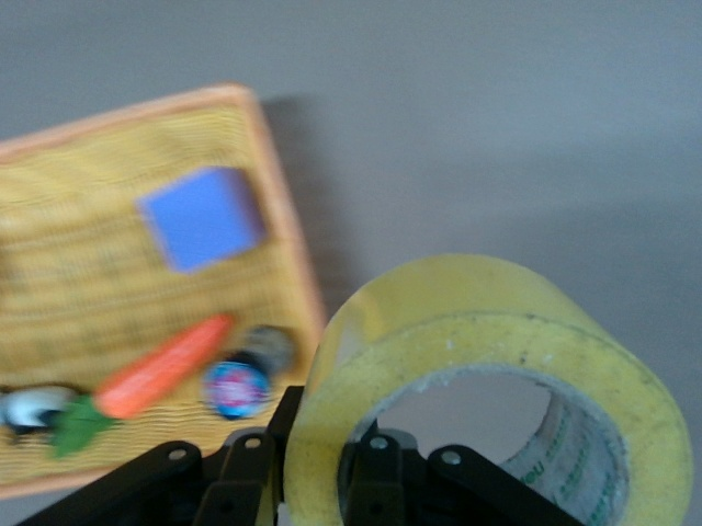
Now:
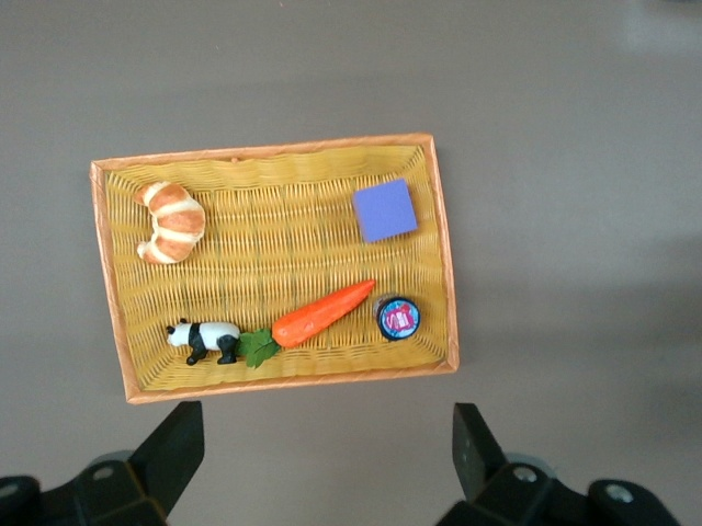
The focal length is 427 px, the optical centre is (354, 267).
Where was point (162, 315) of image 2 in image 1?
out of view
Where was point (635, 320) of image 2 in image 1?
[645, 325]
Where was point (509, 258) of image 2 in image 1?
[433, 253]
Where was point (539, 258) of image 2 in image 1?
[480, 248]
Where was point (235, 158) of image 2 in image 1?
out of view
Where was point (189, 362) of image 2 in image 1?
[10, 440]
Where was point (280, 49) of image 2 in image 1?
out of view
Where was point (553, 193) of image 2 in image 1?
[495, 141]
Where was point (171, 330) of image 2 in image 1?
out of view
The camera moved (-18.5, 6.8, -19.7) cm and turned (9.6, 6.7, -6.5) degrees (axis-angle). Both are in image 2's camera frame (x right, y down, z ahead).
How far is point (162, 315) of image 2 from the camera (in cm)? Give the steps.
Match in image 1: out of view, so can't triangulate
Depth by eye ≈ 54.3 cm
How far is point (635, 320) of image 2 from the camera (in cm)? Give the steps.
Match in image 1: (645, 325)
Lens distortion: small
Corrected for the turn = (645, 325) rotated by (-9.6, -6.7, 6.5) degrees = (575, 423)
Disparity in y = 423 - 320 = 103 px
Pixels from centre = 423 - 267 = 156 px
Depth = (focal length * move down - pixels from centre * move ahead) / disparity = (427 * 6.8 - 156 * (-19.7)) / 103 = (2903.6 - (-3073.2)) / 103 = 5976.8 / 103 = 58.0 cm
